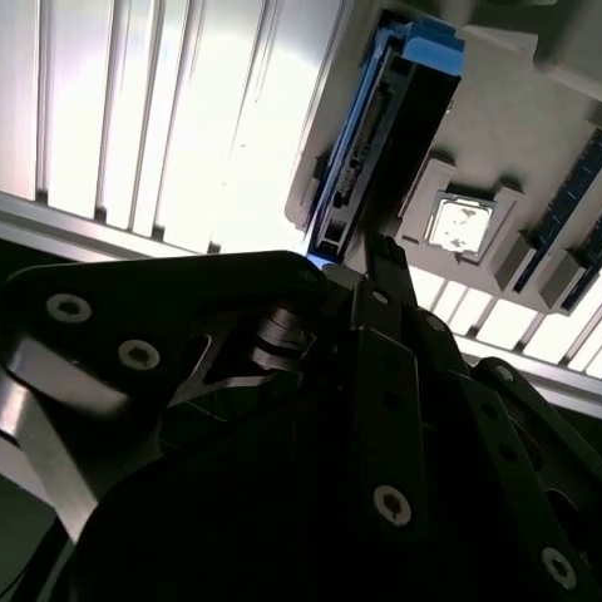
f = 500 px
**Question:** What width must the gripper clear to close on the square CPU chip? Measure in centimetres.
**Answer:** Around 3.5 centimeters

